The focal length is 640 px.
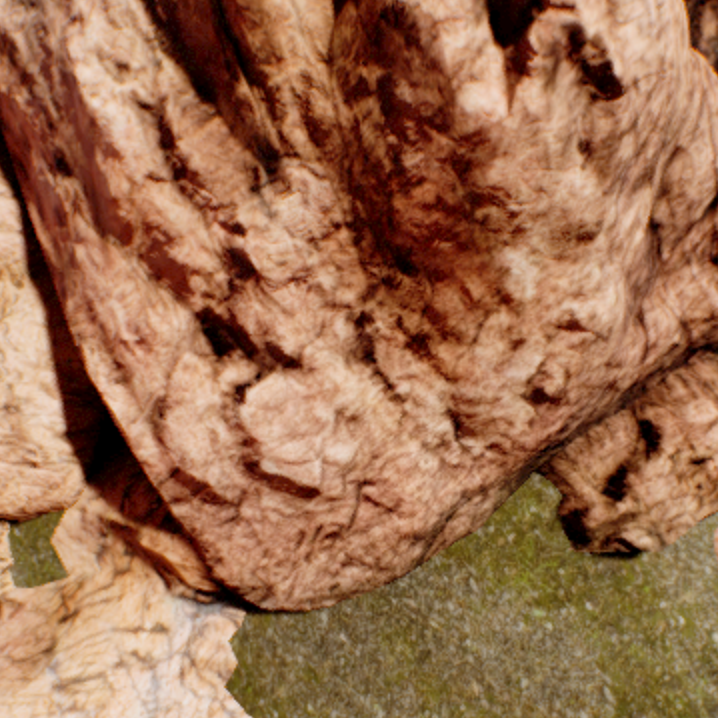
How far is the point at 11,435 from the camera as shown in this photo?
24.2ft

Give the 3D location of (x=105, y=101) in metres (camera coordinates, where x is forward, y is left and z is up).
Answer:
(5.45, 1.90, 1.91)

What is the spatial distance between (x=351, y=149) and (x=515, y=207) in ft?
3.90

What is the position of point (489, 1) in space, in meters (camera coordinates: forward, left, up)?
(4.02, -0.78, 2.05)

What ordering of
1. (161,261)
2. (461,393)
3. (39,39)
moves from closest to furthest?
(461,393)
(161,261)
(39,39)

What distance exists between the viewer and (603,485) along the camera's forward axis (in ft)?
18.9

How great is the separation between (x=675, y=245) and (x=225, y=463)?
4.24 m

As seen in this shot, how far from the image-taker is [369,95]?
14.6ft

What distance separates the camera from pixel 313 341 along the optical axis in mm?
5220

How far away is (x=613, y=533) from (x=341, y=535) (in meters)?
2.60

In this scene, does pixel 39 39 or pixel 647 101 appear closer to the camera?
pixel 647 101

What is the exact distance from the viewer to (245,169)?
5175 millimetres

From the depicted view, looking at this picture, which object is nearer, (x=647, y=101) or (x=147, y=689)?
(x=647, y=101)

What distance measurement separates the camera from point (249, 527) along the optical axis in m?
6.15

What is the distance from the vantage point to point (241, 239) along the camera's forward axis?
5167 millimetres

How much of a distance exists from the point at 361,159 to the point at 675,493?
4.00 m

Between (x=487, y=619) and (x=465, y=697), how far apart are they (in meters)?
0.79

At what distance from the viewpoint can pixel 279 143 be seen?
4922 mm

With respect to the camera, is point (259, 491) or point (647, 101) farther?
point (259, 491)

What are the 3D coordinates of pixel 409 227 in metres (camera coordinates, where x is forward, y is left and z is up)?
(4.55, -0.36, 0.87)

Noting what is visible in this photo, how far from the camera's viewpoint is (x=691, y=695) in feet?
17.6

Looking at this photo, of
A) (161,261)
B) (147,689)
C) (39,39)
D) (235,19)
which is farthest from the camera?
(147,689)

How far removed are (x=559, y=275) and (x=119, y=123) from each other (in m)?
3.53
